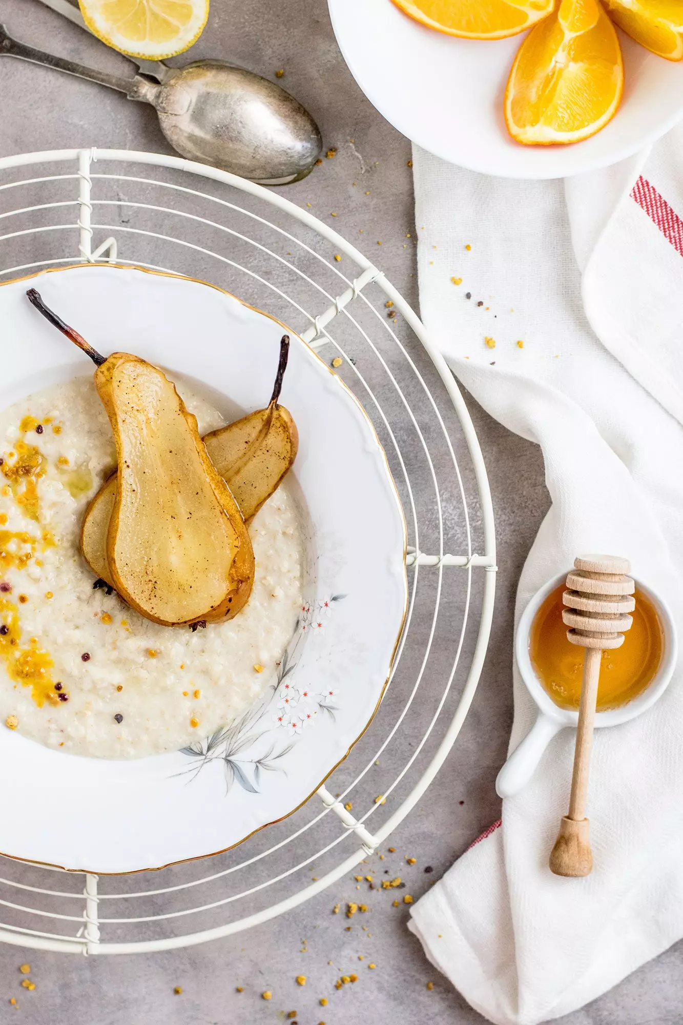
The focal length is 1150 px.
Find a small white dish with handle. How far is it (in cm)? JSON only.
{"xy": [567, 715], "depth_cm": 46.3}
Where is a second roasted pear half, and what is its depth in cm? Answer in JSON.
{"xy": [166, 501], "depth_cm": 41.1}
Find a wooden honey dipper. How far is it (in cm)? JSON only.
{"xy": [596, 635], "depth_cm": 43.6}
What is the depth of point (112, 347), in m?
0.42
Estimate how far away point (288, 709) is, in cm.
42.6
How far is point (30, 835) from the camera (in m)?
0.42
